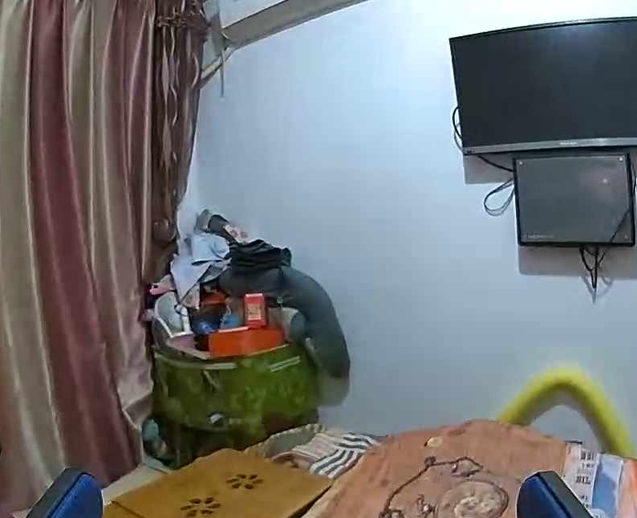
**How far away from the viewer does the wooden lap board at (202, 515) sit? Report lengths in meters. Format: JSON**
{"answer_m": 0.81}

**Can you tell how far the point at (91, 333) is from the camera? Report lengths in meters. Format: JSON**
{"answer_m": 1.58}

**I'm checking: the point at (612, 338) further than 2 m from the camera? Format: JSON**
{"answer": false}

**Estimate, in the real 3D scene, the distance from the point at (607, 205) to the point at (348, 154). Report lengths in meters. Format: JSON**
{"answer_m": 0.91}

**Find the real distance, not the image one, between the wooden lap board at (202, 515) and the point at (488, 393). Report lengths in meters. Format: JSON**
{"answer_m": 1.07}

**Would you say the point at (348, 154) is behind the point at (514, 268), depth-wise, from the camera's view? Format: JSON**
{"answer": true}

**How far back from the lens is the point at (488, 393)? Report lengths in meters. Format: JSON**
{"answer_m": 1.53}

